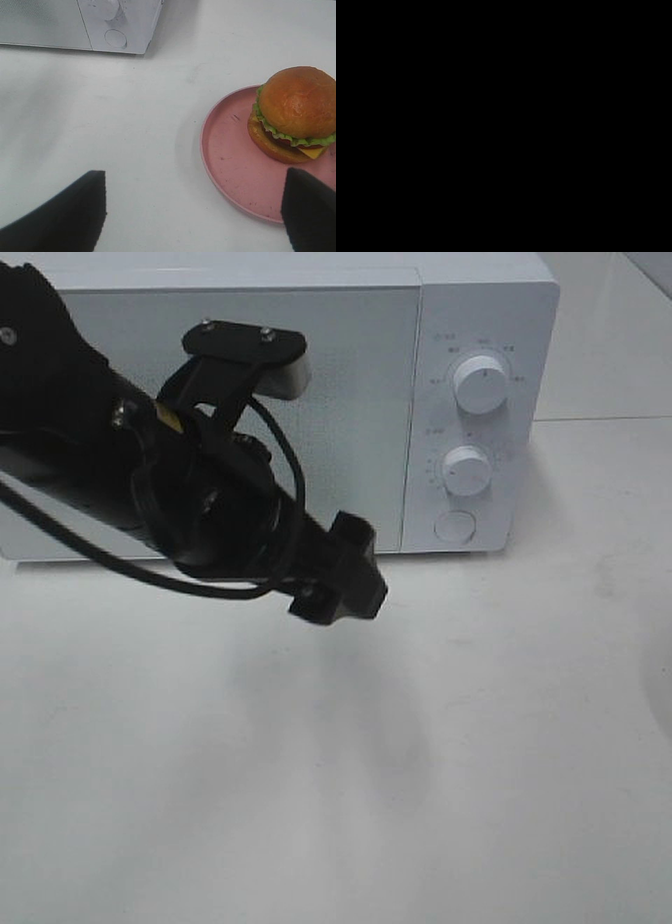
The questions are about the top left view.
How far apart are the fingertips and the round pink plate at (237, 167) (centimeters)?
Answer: about 28.4 centimeters
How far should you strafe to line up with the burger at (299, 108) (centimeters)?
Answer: 12.4 centimeters right
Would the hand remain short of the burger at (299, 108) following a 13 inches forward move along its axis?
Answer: no
